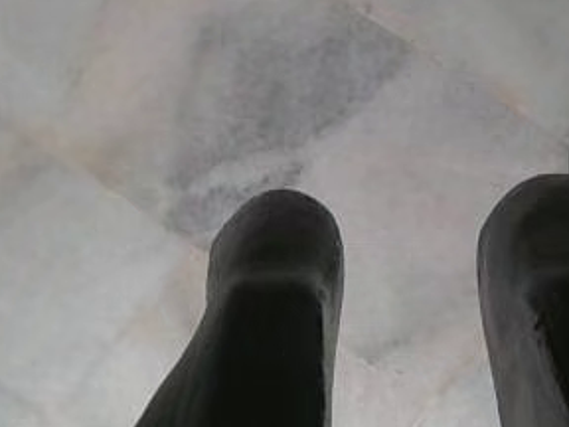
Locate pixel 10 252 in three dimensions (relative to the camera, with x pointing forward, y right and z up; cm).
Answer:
(73.9, -24.1, -3.4)

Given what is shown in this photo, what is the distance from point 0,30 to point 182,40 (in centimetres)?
16.5

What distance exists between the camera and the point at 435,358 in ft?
2.139

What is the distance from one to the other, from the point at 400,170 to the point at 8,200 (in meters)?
0.347

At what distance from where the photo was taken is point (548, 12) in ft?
1.926

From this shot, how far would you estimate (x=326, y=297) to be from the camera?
0.085 metres

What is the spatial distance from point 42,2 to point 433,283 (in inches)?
15.76

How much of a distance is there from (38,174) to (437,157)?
13.58 inches

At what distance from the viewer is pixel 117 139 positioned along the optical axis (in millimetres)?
693

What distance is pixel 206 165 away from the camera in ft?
2.215

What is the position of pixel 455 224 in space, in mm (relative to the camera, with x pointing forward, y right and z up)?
(630, 135, -9)

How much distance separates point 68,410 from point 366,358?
0.280 metres

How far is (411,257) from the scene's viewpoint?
25.35 inches

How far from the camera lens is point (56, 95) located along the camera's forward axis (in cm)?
70.1

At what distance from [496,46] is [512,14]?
0.085 ft

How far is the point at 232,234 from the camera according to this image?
3.71 inches

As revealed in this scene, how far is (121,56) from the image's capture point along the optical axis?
67.9 cm

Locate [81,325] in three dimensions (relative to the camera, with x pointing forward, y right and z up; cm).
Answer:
(73.1, -17.7, -9.8)
